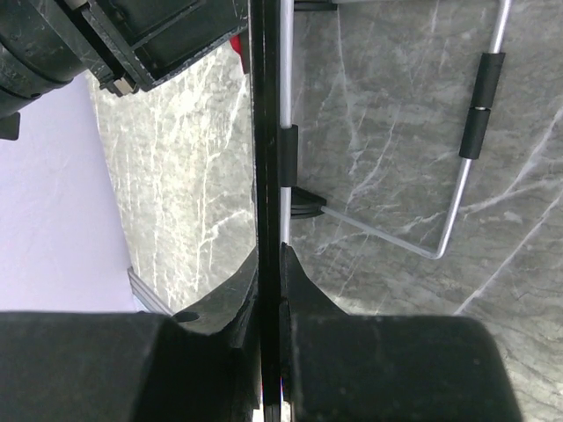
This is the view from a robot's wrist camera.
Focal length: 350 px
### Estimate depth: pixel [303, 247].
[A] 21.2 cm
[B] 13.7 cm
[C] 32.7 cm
C

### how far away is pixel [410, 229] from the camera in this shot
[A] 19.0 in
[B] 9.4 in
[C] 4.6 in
B

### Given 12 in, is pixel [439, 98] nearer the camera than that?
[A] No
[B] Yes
B

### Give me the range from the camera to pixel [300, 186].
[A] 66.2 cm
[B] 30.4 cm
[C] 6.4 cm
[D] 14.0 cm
B

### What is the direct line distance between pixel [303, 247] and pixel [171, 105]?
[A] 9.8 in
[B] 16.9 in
A

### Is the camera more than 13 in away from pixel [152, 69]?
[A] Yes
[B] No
B

